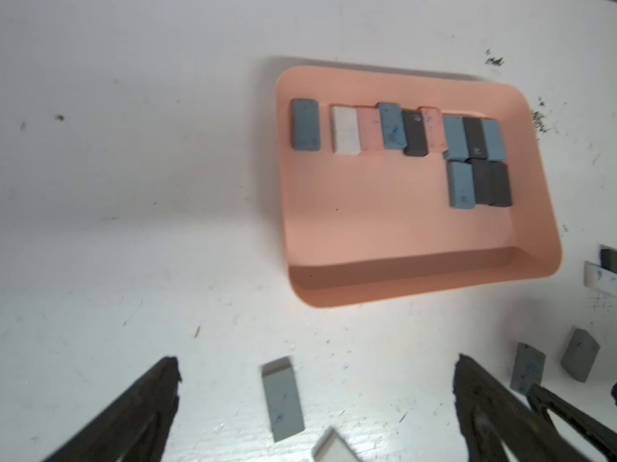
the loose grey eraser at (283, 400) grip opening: 0.025 m
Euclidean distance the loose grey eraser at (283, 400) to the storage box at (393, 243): 0.157 m
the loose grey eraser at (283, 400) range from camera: 0.218 m
